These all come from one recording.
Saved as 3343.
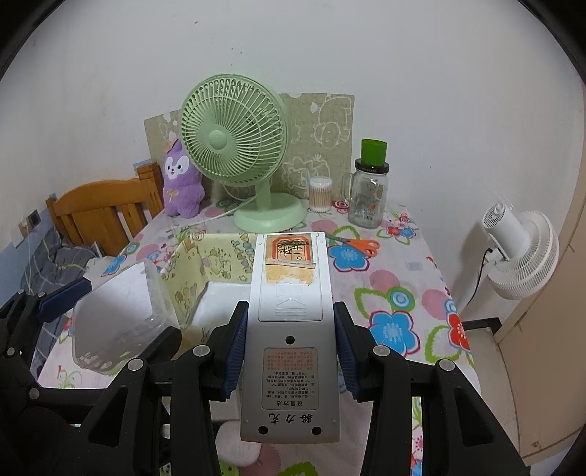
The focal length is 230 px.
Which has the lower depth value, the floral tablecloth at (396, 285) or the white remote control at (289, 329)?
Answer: The white remote control
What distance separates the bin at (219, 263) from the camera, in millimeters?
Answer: 322 millimetres
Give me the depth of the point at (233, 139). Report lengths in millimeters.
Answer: 320 millimetres
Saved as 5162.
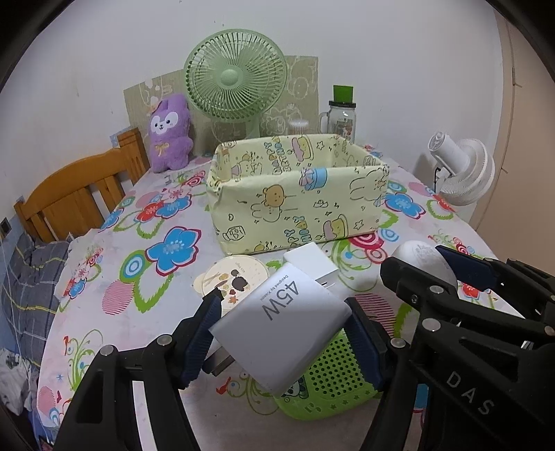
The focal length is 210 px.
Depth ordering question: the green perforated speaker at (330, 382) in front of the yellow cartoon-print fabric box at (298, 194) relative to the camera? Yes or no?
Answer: Yes
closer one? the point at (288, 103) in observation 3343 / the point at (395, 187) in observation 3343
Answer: The point at (288, 103) in observation 3343
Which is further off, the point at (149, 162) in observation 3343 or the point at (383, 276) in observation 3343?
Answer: The point at (149, 162) in observation 3343
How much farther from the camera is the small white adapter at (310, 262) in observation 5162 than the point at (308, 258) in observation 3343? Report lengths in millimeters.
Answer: 79 millimetres
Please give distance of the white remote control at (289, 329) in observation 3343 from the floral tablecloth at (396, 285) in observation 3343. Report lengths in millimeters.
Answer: 293 millimetres
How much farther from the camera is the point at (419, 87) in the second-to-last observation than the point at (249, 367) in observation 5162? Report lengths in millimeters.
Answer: 295 millimetres
